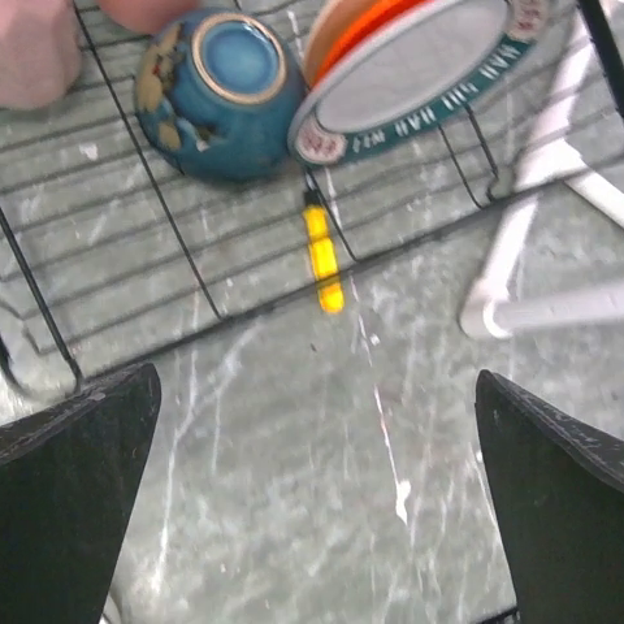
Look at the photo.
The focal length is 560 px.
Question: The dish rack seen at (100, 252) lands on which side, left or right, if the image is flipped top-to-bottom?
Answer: Left

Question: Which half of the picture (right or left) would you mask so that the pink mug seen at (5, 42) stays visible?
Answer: Right

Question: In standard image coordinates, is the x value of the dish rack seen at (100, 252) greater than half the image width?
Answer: No

